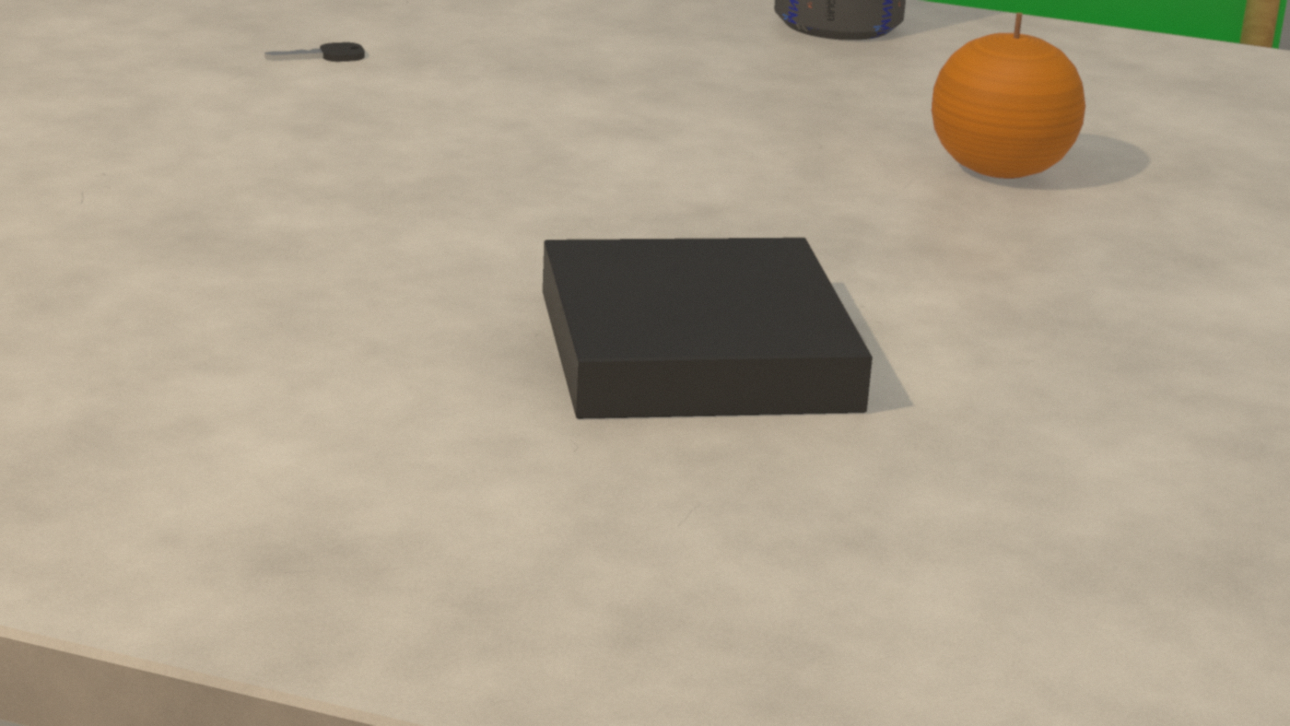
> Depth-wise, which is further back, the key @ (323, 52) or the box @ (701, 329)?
the key
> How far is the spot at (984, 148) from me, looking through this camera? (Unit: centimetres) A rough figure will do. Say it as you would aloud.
ninety-one centimetres
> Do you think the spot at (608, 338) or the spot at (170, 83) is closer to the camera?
the spot at (608, 338)
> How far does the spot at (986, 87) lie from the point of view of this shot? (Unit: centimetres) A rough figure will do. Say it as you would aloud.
ninety centimetres
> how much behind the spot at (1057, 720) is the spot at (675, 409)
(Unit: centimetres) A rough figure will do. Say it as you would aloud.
fourteen centimetres
